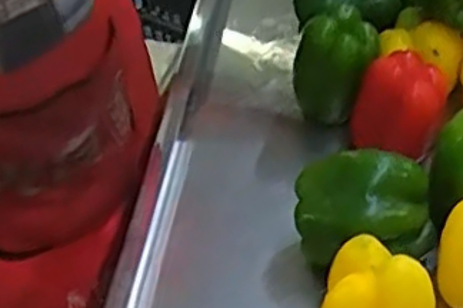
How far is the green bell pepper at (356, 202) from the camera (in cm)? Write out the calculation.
Opposite edges: (294, 209), (429, 209)
True size ≈ 11.0 cm
Apparent size = 429 − 294 = 135 px
Focal length ≈ 800 px
Distance = focal length × true size / apparent size = 800 × 11.0 / 135 = 65.2 cm
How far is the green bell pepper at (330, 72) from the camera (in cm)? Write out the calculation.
Opposite edges: (357, 9), (306, 119)
True size ≈ 11.3 cm
Apparent size = √((357 − 306)² + (119 − 9)²) = 121 px
Distance = focal length × true size / apparent size = 800 × 11.3 / 121 = 74.7 cm
